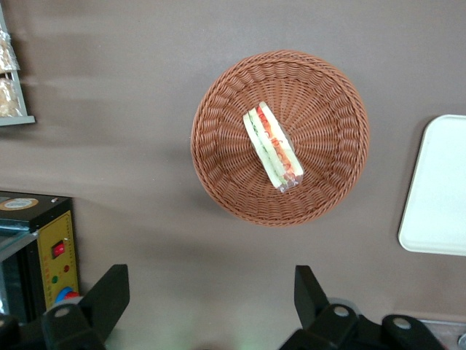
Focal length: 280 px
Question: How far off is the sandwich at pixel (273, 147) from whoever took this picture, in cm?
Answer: 43 centimetres

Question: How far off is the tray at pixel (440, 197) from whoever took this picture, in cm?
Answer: 53 centimetres

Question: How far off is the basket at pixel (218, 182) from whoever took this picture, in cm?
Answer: 51 centimetres

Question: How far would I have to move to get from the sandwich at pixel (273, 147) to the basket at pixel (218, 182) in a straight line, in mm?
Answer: 132 millimetres

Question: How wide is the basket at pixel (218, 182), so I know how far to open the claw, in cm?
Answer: 29 centimetres

